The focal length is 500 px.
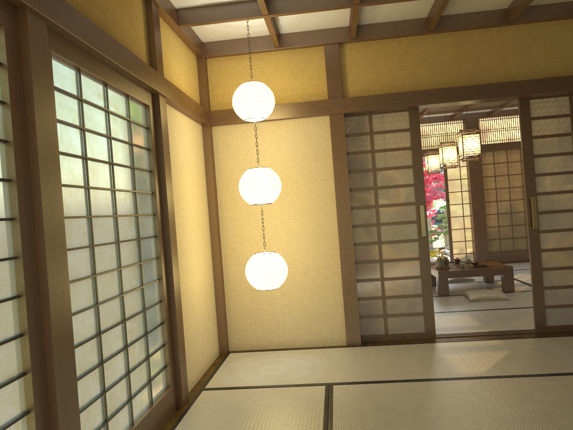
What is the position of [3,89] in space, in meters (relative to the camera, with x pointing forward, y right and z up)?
(1.92, -1.10, 0.49)

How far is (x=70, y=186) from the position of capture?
2.34m

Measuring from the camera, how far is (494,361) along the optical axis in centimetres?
396

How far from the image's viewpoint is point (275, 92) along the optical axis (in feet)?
15.9

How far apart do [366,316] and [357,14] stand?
9.14ft

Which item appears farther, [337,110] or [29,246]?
[337,110]

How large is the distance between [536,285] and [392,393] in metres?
2.17

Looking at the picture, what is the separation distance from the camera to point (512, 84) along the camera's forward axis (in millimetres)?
4558

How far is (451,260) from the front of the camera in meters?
10.0

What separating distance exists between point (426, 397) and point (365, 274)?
5.55 ft

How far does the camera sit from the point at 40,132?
79.9 inches

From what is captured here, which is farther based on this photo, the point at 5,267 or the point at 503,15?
the point at 503,15

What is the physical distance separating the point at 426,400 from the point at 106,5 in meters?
3.17

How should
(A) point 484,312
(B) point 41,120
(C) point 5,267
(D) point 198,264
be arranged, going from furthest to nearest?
1. (A) point 484,312
2. (D) point 198,264
3. (B) point 41,120
4. (C) point 5,267

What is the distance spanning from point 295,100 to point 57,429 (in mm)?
3588

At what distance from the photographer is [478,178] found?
32.0 ft

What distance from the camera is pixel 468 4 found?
440 cm

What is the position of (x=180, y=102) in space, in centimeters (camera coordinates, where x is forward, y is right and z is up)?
(394, -84, 89)

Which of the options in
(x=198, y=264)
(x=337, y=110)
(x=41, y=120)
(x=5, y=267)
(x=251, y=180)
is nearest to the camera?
(x=5, y=267)

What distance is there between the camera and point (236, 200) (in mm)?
4895

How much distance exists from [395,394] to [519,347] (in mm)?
1504

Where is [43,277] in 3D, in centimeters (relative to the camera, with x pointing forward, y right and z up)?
(201, -98, -25)

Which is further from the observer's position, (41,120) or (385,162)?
(385,162)
